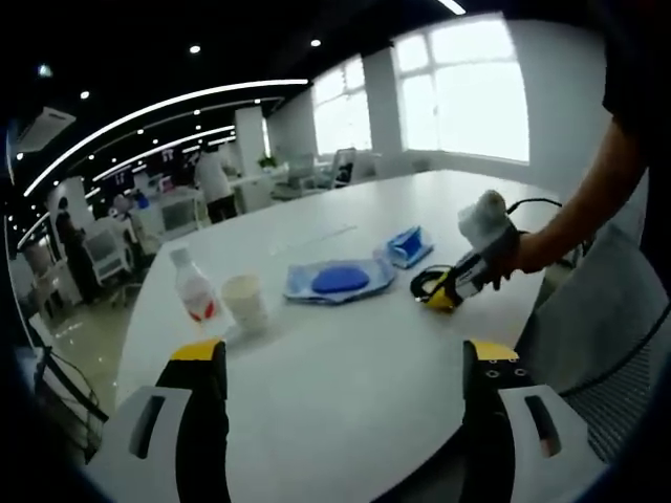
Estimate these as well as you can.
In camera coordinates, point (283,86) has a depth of 4104 mm.
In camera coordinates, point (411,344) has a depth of 286 mm.
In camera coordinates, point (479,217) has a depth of 231 mm.
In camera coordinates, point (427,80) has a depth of 1977 mm.
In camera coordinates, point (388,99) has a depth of 2497 mm.
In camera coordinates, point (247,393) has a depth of 228 mm.
